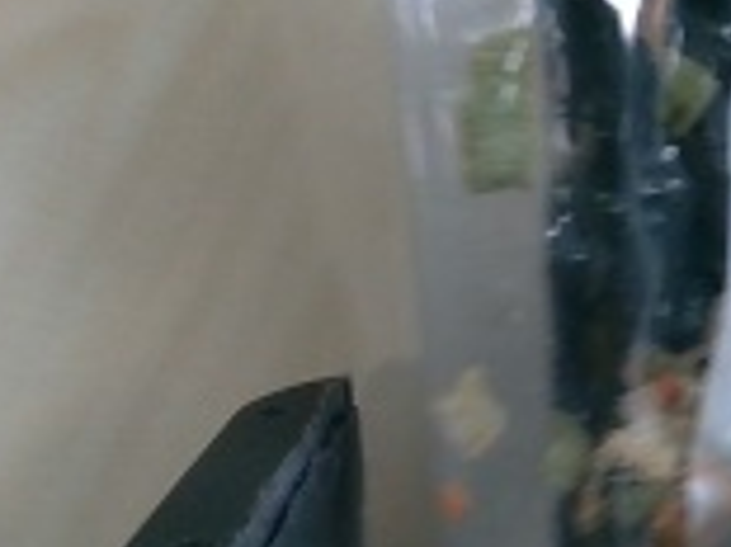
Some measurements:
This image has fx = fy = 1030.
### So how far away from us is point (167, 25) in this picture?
about 19.5 centimetres

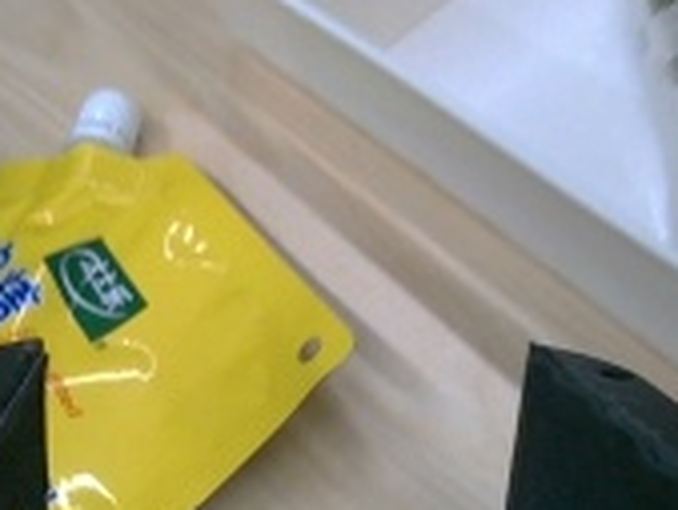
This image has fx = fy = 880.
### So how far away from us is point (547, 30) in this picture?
about 28.4 centimetres

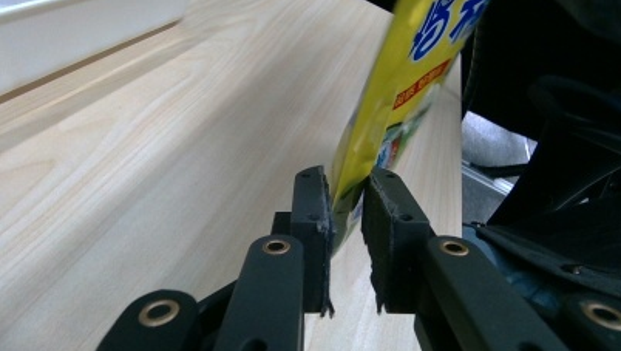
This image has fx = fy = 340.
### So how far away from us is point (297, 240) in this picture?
about 7.4 centimetres

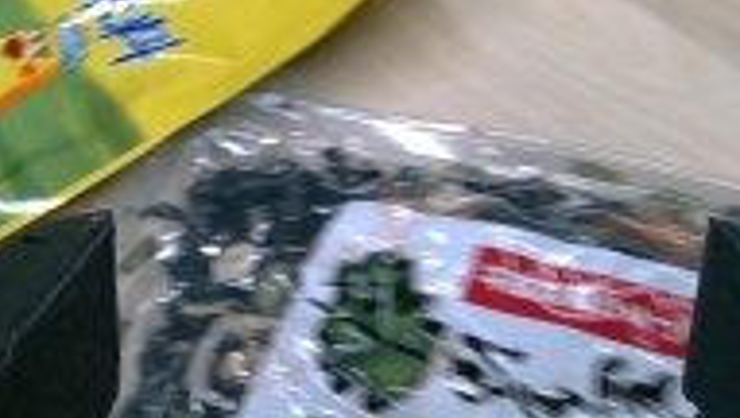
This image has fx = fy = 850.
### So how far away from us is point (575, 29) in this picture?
about 23.2 centimetres

